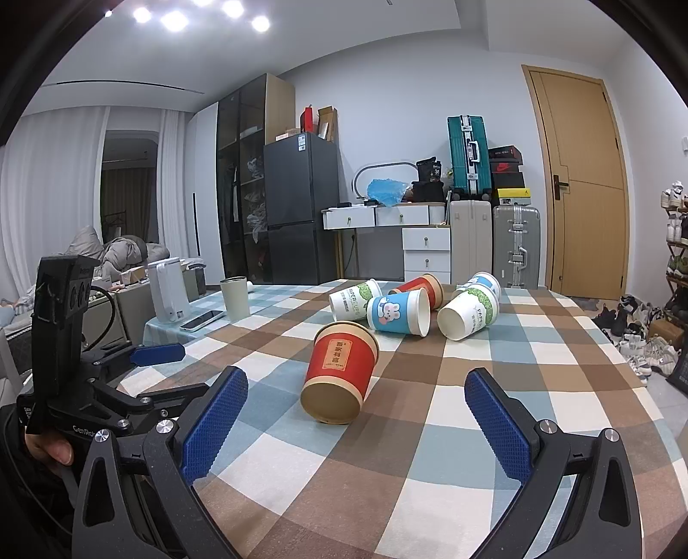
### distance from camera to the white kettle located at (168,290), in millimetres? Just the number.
817

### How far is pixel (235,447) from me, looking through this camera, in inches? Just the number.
7.6

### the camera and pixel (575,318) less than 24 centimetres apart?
No.

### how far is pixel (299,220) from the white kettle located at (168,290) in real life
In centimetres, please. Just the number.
170.4

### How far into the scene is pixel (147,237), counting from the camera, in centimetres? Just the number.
350.0

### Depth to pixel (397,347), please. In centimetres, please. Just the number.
38.5

